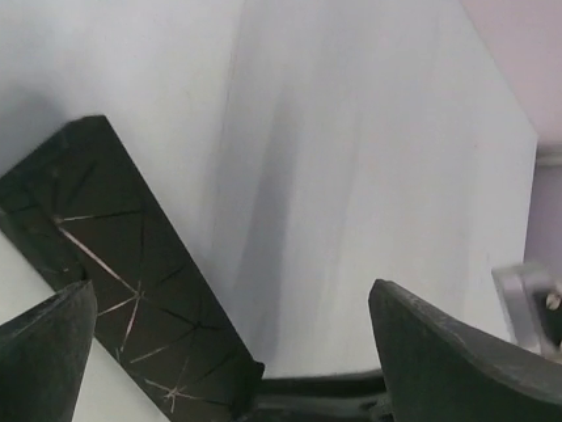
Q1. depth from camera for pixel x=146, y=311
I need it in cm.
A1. roughly 21 cm

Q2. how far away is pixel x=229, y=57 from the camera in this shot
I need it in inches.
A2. roughly 11 in

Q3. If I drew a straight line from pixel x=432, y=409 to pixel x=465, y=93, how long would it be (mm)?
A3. roughly 540 mm

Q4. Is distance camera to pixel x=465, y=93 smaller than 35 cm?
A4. no

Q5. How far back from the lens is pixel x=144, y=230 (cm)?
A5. roughly 21 cm

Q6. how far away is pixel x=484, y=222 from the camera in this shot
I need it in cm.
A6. roughly 65 cm

